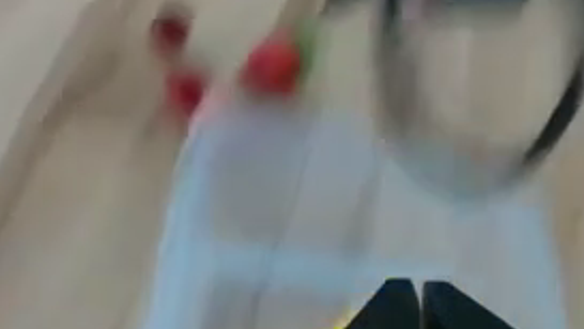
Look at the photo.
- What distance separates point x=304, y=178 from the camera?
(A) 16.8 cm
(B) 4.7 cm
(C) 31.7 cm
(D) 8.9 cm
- (C)
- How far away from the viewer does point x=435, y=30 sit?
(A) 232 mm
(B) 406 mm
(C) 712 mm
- (B)
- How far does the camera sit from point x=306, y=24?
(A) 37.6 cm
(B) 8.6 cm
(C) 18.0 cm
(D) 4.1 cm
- (A)
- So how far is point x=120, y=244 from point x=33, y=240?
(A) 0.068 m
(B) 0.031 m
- (B)
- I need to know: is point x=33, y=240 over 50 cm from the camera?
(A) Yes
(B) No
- (B)
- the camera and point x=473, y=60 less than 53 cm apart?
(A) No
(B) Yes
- (B)
